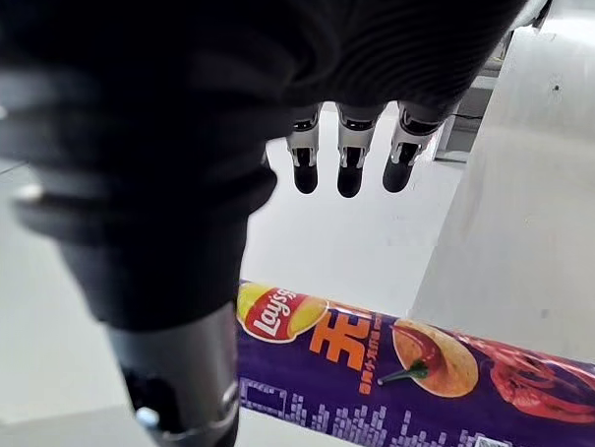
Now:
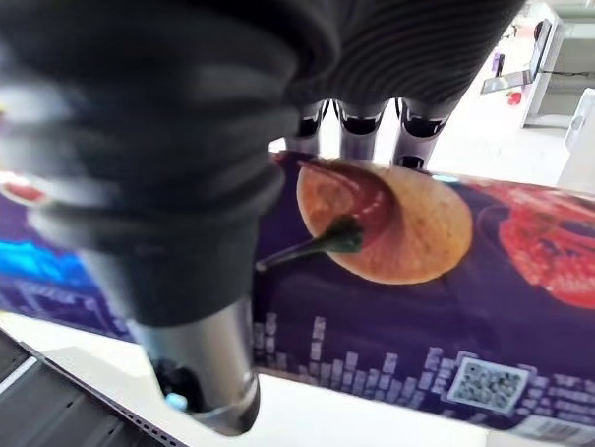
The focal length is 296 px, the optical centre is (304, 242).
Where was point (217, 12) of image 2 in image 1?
on the gripper
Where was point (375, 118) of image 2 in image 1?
on the gripper
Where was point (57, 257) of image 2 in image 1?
out of view
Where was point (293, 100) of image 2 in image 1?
on the gripper
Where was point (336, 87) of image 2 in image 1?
on the gripper
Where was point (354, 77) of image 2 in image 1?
on the gripper
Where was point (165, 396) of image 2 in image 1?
on the gripper
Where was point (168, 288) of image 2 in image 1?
on the gripper
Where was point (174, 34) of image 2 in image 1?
on the gripper
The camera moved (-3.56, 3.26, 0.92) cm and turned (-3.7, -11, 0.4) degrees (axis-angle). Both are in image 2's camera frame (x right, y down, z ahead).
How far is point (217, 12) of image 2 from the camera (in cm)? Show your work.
In image 1: it moves with the camera, so can't triangulate
Depth by eye: about 3.8 cm
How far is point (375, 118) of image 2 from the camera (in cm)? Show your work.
In image 1: it moves with the camera, so can't triangulate
Depth by eye: about 11.5 cm
